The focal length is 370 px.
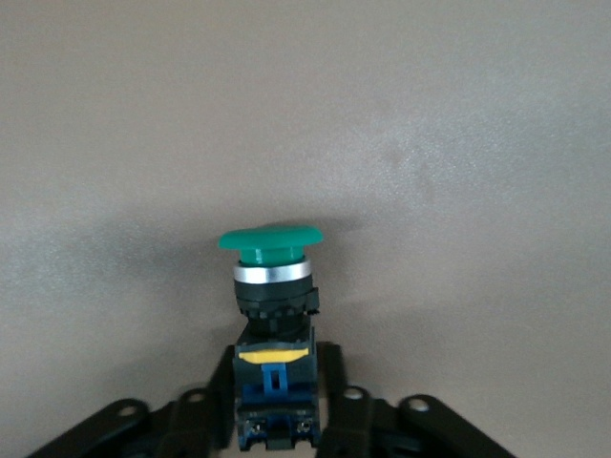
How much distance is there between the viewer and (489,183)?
15.9cm

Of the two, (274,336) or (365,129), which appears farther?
(365,129)

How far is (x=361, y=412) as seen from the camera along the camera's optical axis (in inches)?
4.20

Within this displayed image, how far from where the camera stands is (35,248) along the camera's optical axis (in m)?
0.164

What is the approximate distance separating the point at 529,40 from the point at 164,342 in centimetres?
20.6

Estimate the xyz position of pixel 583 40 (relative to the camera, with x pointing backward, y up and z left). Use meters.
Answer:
(-0.156, 0.081, -0.117)

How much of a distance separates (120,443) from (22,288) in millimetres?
106

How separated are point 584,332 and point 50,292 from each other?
0.239 metres

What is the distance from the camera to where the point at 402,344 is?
16.4cm

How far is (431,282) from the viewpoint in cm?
16.2

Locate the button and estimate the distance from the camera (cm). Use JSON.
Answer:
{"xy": [272, 285], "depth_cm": 13.0}

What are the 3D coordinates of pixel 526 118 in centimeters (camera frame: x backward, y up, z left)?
(-15.8, 4.8, -9.4)

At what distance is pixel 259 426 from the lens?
132 millimetres

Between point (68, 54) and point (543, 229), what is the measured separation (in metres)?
0.221

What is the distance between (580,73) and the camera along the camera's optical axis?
0.156m

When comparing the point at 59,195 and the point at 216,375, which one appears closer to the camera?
the point at 216,375

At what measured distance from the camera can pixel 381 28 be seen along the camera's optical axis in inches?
6.17
